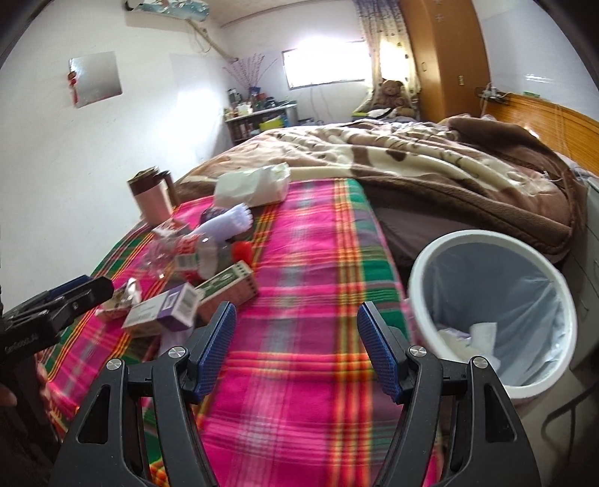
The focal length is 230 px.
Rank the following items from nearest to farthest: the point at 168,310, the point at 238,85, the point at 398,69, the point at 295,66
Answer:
the point at 168,310
the point at 398,69
the point at 295,66
the point at 238,85

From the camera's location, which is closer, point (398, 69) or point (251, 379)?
point (251, 379)

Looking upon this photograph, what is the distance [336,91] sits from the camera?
2141 mm

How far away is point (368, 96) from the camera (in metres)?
1.97

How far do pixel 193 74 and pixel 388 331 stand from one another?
246.5 centimetres

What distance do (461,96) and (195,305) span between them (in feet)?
7.28

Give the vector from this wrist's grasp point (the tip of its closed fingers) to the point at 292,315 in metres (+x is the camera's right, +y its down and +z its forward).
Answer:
(-0.002, 0.028, 0.090)

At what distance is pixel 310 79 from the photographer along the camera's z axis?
211.0cm

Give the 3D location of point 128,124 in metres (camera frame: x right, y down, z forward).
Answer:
(-1.101, -0.833, 1.081)

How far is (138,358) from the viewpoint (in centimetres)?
19.5

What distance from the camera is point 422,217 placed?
1.556ft

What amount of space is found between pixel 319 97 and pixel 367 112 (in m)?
0.60

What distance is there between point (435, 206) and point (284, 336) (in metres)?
0.45

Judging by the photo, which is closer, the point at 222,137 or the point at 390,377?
the point at 390,377

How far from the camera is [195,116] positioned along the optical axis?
172.5cm

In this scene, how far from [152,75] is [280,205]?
1801 mm

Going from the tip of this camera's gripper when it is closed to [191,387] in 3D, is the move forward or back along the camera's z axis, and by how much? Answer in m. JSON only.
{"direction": "back", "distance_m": 0.071}

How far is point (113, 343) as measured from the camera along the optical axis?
214mm

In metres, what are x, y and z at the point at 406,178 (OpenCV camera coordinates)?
(0.262, -0.164, 0.476)

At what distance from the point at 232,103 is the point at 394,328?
284.4 centimetres

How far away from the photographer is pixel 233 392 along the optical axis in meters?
0.16

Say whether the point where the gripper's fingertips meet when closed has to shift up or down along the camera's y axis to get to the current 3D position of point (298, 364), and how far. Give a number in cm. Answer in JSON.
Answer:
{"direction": "down", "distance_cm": 5.8}

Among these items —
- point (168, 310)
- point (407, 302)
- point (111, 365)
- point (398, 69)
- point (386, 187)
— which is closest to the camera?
point (111, 365)

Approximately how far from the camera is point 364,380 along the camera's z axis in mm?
150

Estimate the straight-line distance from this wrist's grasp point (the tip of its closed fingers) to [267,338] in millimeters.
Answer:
90

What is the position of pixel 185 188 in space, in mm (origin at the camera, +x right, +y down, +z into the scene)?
(-381, -215, 734)

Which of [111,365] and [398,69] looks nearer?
[111,365]
